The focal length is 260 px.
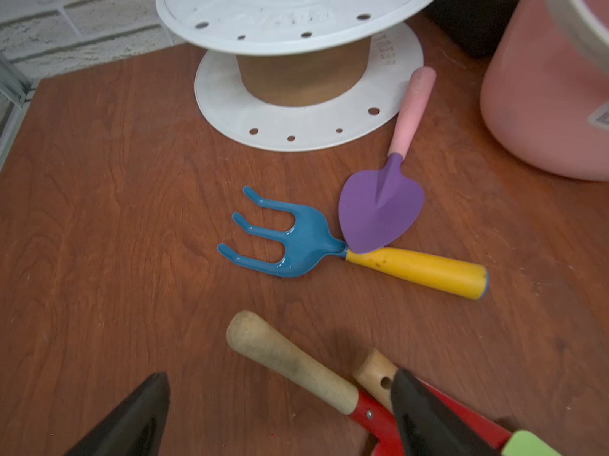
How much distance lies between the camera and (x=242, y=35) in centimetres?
21.4

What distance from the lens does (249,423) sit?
0.578ft

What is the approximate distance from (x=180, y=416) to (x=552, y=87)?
35.2cm

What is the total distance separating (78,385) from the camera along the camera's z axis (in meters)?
0.189

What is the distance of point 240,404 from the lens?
0.595 feet

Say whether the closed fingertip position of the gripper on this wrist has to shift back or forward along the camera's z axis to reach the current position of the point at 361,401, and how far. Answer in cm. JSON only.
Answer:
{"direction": "forward", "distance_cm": 6.6}

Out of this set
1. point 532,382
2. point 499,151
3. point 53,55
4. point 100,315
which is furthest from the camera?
point 53,55

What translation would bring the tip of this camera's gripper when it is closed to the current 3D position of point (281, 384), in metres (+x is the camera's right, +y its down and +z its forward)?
(-0.009, 0.056, 0.093)

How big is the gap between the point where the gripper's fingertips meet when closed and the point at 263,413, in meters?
0.113

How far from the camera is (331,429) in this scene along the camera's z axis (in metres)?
0.174

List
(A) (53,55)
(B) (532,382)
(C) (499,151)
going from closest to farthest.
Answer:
(B) (532,382) → (C) (499,151) → (A) (53,55)

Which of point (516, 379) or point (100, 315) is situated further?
point (100, 315)

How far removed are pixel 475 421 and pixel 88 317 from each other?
309mm

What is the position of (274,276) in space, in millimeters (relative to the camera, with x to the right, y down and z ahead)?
(-28, 41, 223)

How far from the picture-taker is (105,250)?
24.4 cm

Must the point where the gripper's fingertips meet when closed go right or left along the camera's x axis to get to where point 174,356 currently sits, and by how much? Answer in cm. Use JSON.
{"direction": "left", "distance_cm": 9.8}

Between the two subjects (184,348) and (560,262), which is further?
(560,262)

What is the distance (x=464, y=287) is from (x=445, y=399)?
0.238ft

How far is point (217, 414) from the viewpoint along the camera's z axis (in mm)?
179

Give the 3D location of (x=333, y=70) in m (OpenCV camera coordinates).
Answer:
(0.030, -0.162, 0.290)

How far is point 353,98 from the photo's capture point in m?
0.315

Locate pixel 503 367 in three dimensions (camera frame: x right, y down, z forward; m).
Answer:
(0.137, 0.091, 0.189)

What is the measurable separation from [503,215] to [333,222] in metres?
0.146

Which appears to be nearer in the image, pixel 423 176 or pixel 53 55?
pixel 423 176

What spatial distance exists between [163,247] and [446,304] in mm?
255

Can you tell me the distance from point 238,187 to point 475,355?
9.56 inches

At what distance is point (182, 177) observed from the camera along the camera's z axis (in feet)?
0.918
